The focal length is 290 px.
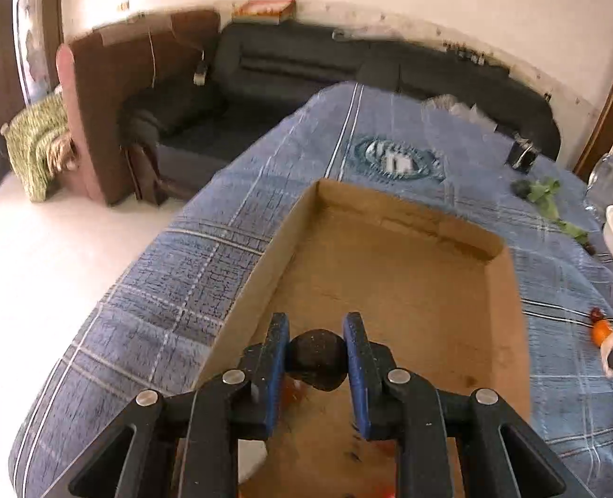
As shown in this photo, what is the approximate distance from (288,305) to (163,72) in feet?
4.822

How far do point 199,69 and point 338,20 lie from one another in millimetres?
768

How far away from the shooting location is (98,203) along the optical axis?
4.232 feet

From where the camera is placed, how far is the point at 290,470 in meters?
0.132

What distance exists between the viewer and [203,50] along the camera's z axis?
4.031 ft

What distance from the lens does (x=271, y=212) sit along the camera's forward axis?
272 millimetres

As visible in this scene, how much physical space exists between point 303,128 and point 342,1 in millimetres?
1304

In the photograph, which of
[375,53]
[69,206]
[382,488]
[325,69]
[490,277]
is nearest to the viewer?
[382,488]

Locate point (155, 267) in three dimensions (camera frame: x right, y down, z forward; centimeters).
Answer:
(-12.4, 1.5, 21.5)

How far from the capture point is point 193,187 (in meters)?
1.135

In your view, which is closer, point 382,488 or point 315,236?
point 382,488

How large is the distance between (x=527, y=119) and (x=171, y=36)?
1.769 meters

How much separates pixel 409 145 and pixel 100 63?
124.3cm

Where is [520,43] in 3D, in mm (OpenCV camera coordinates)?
(1068, -1039, 871)

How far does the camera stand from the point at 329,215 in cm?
28.0

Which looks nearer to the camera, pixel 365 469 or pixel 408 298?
pixel 365 469

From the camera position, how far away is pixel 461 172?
15.20 inches

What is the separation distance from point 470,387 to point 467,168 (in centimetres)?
35.3

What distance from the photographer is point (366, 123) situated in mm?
457

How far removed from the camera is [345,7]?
43.27 inches

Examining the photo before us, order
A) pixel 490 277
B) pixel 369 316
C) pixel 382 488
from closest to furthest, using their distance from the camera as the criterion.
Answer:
1. pixel 382 488
2. pixel 369 316
3. pixel 490 277

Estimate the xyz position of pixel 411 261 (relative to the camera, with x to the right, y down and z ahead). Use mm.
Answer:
(96, 11, 252)

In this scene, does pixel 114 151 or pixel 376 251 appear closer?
pixel 376 251
